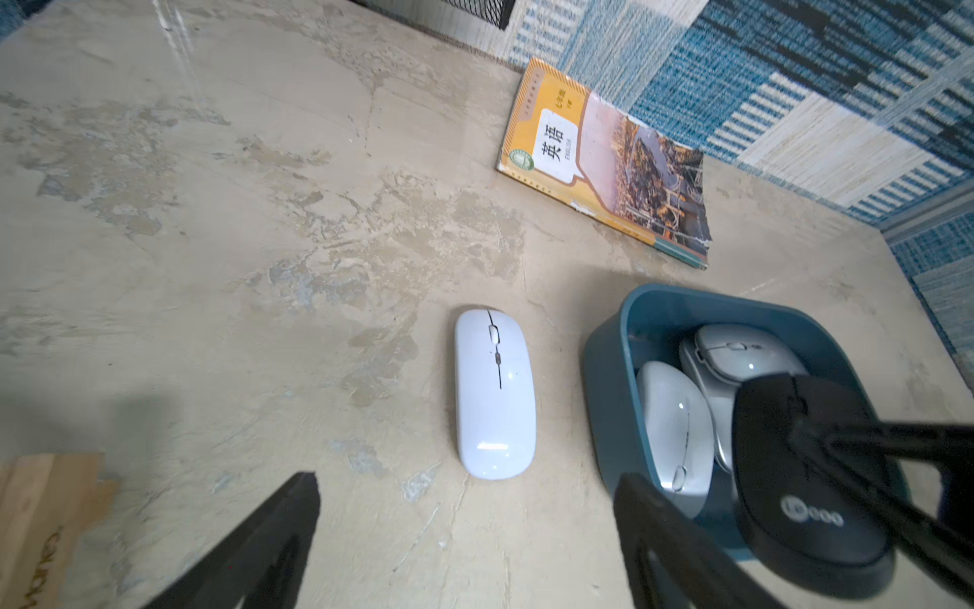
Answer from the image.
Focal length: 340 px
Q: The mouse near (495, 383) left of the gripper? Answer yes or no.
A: no
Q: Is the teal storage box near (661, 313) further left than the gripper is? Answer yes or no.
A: no
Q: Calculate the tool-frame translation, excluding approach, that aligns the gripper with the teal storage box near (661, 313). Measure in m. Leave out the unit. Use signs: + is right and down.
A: [0.161, 0.055]
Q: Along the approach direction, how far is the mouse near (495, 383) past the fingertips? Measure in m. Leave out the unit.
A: 0.114
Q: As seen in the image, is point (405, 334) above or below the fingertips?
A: above
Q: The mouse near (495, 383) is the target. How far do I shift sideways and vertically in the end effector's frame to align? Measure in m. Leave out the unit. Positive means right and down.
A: [0.016, 0.062]
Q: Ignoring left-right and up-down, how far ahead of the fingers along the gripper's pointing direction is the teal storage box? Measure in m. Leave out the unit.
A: 0.188
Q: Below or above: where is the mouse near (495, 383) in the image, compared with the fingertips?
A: above
